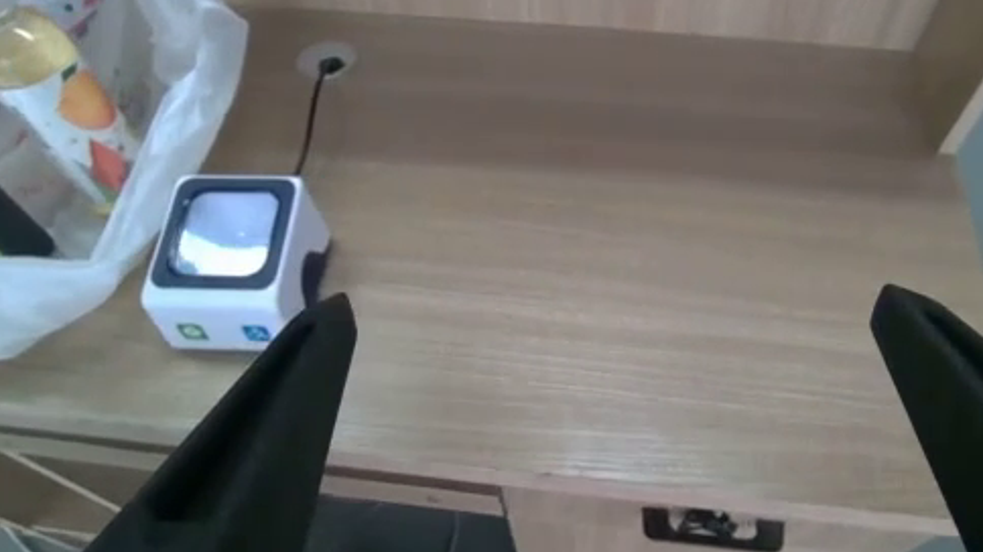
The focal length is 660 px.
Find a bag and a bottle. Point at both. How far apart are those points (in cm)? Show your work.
Bag: at (161, 37), depth ≈ 57.2 cm
Bottle: at (21, 55), depth ≈ 43.0 cm
Offset across the image ≈ 7.9 cm
Depth offset = 57.2 - 43.0 = 14.2 cm
Straight-line distance = √(offset across the image² + depth offset²) = √(7.9² + 14.2²) = 16.2 cm
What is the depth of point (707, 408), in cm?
44.8
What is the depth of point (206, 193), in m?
0.465
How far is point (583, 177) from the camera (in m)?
0.566
